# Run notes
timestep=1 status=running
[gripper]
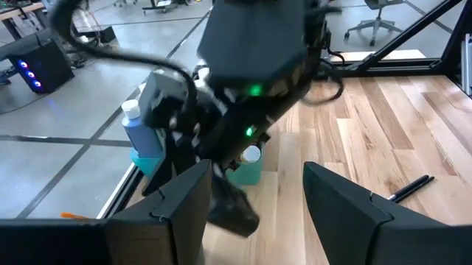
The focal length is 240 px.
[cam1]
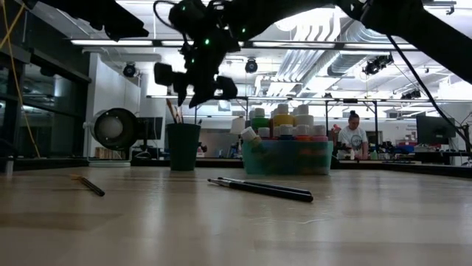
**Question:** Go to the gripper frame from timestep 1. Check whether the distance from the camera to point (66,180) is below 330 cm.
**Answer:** Yes

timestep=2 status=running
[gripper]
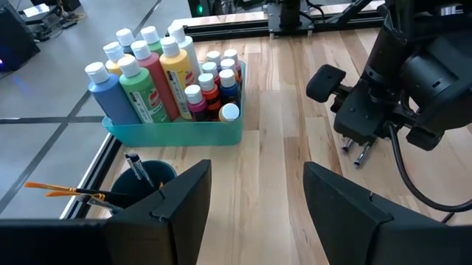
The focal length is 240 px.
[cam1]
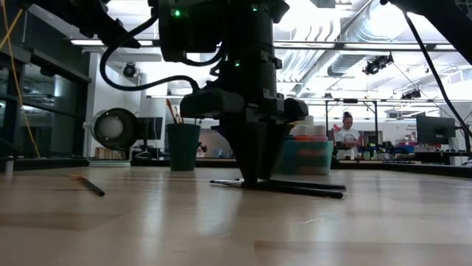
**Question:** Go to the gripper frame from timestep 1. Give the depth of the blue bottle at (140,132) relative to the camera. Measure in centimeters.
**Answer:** Approximately 40.9 cm

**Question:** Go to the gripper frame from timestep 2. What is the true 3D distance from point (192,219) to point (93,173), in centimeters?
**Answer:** Approximately 41.7 cm

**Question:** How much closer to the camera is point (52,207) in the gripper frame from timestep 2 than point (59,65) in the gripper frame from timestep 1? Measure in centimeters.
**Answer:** 144.4 cm

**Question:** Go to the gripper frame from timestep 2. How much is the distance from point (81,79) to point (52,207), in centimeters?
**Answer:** Approximately 137.7 cm

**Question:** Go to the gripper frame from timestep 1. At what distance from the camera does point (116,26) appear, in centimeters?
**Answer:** Approximately 458.4 cm

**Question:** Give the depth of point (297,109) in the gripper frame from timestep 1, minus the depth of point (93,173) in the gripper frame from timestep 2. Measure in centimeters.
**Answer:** 19.7 cm

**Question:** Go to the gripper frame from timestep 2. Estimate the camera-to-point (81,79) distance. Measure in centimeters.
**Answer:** Approximately 226.8 cm

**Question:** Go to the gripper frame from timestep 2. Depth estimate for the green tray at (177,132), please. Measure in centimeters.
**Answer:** Approximately 42.2 cm

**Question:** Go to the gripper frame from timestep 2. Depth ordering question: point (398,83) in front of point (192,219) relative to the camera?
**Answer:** No

